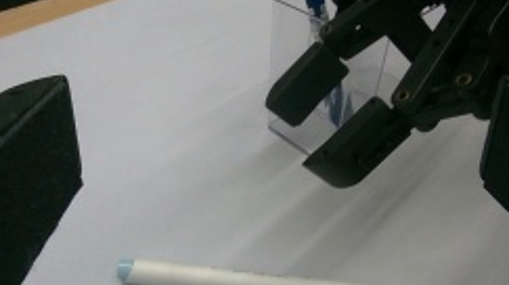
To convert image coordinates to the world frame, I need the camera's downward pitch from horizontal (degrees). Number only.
43
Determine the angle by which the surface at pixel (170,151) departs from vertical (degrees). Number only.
90
